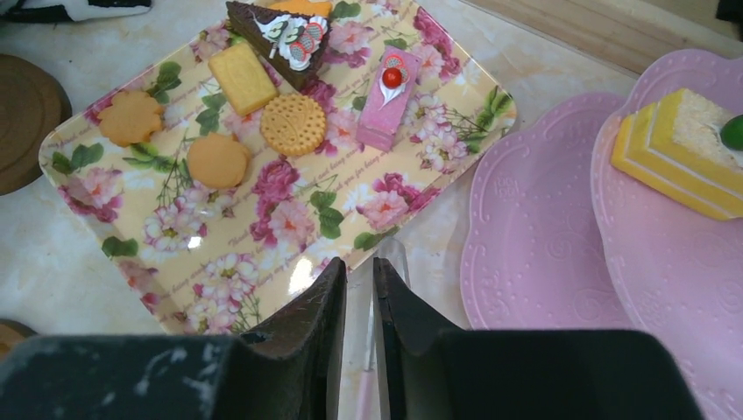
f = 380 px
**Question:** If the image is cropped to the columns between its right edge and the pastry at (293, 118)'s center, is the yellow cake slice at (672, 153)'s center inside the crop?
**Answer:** Yes.

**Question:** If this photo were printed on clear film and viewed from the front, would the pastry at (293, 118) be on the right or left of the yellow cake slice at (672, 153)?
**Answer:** Left.

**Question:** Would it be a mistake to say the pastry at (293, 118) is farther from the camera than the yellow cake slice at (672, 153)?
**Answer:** No.

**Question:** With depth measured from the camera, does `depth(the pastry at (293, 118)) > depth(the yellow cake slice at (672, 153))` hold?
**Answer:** Yes.

